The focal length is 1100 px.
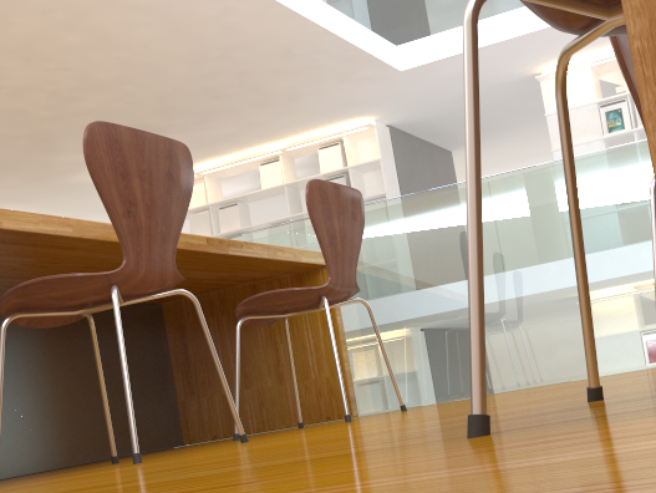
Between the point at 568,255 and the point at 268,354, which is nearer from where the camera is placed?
the point at 568,255

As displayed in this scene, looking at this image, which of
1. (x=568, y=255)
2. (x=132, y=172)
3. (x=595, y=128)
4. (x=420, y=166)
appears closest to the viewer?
(x=132, y=172)

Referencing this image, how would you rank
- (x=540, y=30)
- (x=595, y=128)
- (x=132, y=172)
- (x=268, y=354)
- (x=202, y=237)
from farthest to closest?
(x=595, y=128) → (x=540, y=30) → (x=268, y=354) → (x=202, y=237) → (x=132, y=172)

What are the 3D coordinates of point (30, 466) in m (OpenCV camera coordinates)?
(-0.93, 0.69, 3.45)

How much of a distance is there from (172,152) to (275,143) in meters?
8.70

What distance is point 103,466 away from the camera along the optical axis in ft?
8.34

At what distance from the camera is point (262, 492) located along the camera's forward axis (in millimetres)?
586

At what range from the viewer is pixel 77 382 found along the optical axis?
3.75 meters

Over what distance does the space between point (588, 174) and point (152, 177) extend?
1.91 meters

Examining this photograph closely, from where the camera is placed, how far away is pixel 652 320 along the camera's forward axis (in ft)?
12.1

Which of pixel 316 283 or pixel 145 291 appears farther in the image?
pixel 316 283

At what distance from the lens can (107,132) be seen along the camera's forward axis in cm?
227

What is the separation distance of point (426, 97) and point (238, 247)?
7.14 m

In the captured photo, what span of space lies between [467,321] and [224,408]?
3.22ft

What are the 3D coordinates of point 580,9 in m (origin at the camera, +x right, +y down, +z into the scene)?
(0.22, -0.20, 0.96)

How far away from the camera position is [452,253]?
3.96 m

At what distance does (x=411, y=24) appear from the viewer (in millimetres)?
9502

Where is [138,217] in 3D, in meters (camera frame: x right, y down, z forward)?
(-0.39, -0.06, 2.34)

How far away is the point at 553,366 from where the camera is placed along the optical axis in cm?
380

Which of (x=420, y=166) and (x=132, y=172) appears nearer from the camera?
(x=132, y=172)

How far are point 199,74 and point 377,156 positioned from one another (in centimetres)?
268

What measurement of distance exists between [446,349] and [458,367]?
3.2 inches

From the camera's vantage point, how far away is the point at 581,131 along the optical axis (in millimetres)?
9901
